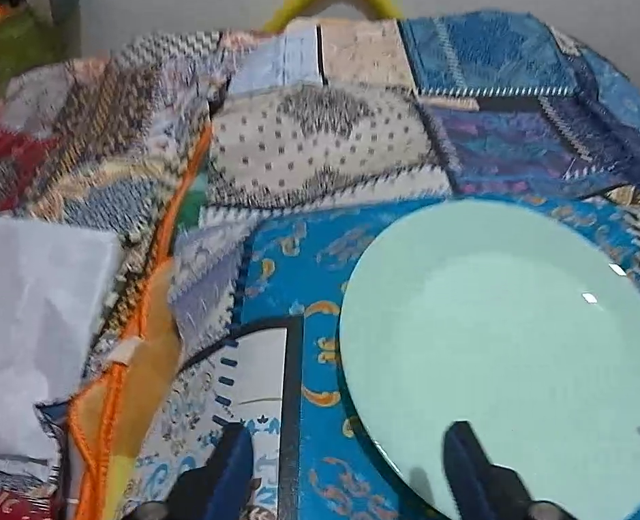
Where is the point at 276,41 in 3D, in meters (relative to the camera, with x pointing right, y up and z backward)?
(-0.076, 0.363, -0.624)

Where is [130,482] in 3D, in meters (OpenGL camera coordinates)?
(-0.109, -0.118, -0.192)

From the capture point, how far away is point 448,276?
210 millimetres

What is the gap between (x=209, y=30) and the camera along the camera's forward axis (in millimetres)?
1274

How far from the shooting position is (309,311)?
0.636 ft

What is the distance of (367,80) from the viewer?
1.844 ft

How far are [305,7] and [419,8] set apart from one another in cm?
37.7

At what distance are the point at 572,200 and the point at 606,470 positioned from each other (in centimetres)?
17.6

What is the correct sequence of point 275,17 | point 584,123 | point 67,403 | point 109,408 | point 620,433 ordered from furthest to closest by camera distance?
point 275,17
point 584,123
point 67,403
point 109,408
point 620,433

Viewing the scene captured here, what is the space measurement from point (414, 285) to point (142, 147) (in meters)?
0.559

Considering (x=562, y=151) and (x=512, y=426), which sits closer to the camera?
(x=512, y=426)

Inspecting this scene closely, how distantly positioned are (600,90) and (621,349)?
1.817 feet

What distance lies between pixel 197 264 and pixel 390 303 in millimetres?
142

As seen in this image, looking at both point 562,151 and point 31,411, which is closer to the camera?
point 31,411

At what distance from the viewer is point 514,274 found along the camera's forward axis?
8.51 inches

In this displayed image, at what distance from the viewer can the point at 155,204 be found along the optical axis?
1.457 ft

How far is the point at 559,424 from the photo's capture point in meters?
0.159

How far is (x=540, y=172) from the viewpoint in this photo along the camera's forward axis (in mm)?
333

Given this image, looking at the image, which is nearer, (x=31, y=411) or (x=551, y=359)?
(x=551, y=359)

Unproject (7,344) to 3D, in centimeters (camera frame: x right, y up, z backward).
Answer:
(-32.5, -7.0, -33.7)

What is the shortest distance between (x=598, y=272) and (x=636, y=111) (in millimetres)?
561

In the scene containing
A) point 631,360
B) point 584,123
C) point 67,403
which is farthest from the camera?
point 584,123

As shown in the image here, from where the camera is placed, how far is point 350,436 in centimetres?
15.3
